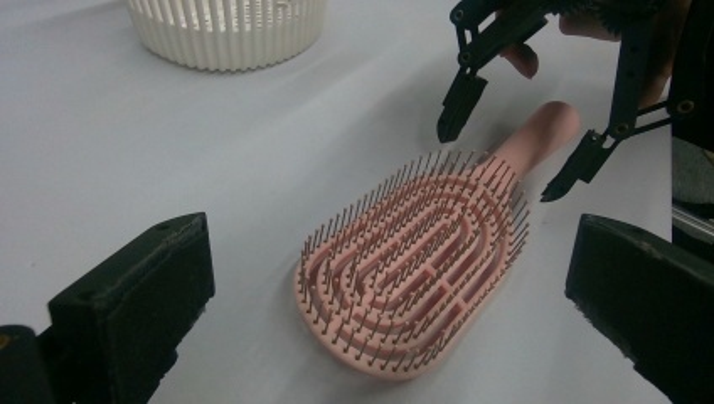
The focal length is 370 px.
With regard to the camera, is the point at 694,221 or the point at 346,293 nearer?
the point at 346,293

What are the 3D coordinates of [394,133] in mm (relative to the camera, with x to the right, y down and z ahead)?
(25, -46, 245)

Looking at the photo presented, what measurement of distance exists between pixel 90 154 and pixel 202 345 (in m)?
0.129

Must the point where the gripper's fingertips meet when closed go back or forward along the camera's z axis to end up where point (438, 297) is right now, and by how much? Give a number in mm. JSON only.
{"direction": "forward", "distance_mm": 48}

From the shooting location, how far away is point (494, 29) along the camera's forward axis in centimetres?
18.7

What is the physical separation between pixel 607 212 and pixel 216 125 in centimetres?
24.9

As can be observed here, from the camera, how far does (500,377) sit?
15.1cm

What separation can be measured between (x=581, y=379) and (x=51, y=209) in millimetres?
252

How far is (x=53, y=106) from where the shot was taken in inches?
8.42

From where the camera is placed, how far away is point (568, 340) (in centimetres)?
16.6

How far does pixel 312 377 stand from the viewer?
0.141 metres

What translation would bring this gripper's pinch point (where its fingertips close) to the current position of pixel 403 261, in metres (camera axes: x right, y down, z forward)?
(0.011, 0.019, 0.051)

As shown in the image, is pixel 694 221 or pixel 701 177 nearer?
pixel 694 221

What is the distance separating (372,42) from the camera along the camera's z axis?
322mm

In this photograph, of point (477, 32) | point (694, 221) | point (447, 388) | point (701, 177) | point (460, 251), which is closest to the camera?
point (447, 388)

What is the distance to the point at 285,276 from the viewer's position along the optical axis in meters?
0.166

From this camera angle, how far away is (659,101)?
0.160 meters

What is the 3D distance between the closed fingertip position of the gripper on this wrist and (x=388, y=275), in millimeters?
52

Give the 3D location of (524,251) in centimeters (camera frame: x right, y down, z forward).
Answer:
(9.0, 2.7, 19.7)

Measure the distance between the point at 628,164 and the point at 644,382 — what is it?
16.7 cm

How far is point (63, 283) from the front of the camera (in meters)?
0.150

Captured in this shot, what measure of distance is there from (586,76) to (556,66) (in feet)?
0.096

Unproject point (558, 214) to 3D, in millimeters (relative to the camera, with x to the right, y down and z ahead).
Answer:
(121, 7, 219)

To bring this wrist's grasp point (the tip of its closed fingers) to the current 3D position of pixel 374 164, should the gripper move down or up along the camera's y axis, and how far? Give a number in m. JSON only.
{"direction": "up", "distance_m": 0.031}

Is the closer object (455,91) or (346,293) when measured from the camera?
(346,293)

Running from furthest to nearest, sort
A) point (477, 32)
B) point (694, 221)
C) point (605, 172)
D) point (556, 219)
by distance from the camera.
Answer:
1. point (694, 221)
2. point (605, 172)
3. point (556, 219)
4. point (477, 32)

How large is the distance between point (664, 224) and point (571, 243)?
0.251 ft
